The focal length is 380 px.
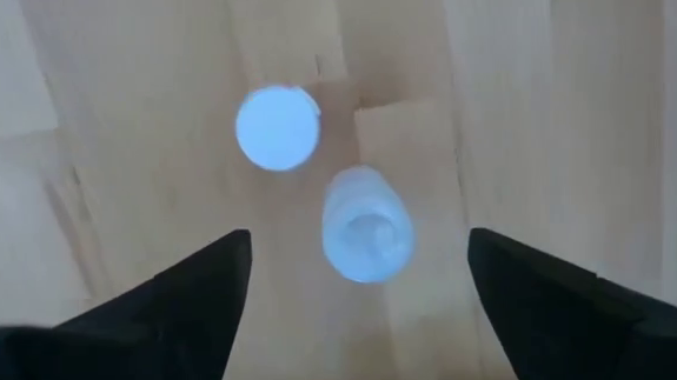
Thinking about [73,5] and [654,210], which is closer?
[73,5]

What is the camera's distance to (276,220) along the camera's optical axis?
18.9 centimetres

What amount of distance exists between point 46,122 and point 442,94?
19.1 cm

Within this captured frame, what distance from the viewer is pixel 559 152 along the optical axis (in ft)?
0.604

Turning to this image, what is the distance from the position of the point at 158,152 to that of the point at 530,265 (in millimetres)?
165

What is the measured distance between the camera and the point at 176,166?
7.20 inches

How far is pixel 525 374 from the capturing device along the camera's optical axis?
3.36 inches

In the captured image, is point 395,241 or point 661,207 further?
point 661,207

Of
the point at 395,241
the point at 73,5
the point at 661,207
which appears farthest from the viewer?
the point at 661,207

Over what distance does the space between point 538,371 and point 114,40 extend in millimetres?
203

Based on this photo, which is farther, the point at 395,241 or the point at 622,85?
the point at 622,85

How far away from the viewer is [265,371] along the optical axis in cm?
20.5

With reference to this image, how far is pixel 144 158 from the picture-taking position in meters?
0.182

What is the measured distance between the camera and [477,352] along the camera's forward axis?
0.668ft

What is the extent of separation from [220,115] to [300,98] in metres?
0.076

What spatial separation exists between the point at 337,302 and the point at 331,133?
0.285ft

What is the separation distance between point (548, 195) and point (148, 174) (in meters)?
0.195

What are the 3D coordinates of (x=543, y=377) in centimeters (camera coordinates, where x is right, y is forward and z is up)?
(4.2, 8.0, -3.9)

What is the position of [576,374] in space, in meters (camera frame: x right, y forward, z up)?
(0.043, 0.071, -0.034)

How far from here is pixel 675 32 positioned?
0.573 ft

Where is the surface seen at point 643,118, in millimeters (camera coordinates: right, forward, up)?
(142, 182, 33)

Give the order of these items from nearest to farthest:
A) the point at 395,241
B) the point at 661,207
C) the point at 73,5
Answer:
1. the point at 395,241
2. the point at 73,5
3. the point at 661,207

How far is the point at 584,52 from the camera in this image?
17.6 centimetres
